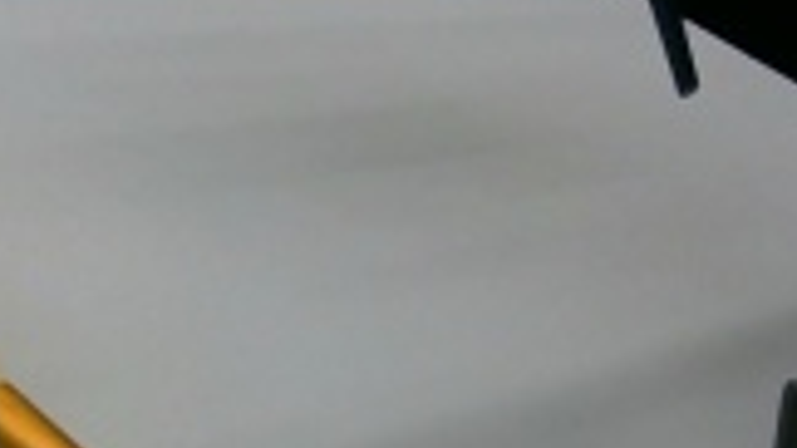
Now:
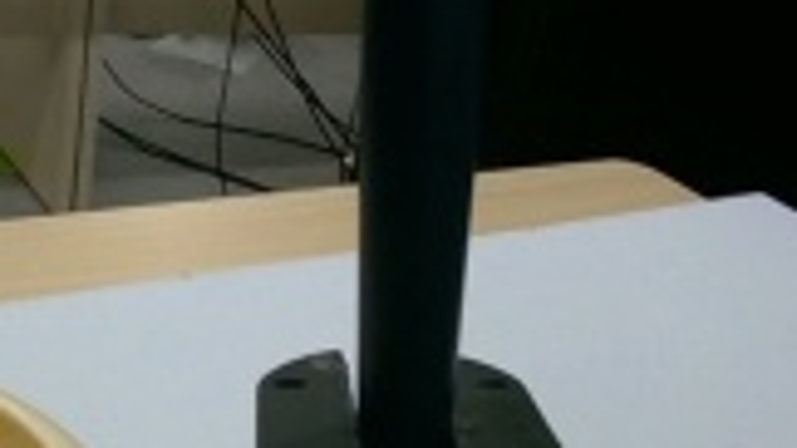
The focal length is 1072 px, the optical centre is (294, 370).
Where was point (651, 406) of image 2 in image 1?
[430, 105]
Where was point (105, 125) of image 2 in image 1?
out of view
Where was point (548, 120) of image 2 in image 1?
out of view
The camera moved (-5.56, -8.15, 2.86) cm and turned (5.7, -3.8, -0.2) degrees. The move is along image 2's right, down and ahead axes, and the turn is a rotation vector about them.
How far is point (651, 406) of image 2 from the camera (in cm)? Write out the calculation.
In image 1: (430, 105)
Lens distortion: small
Corrected for the turn = (430, 105) rotated by (-5.7, 3.8, 0.2) degrees = (500, 214)
Parallax in y = 214 − 406 = -192 px
Pixels from centre = 214 − 370 = -156 px
Depth = (focal length × move down − pixels from centre × move ahead) / parallax = (1072 × (-8.15) − (-156) × 2.86) / (-192) = (-8736.8 − (-446.16)) / (-192) = -8290.64 / (-192) = 43.2 cm
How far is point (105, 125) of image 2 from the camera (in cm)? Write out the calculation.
In image 1: out of view, so can't triangulate
Depth ≈ 218.7 cm
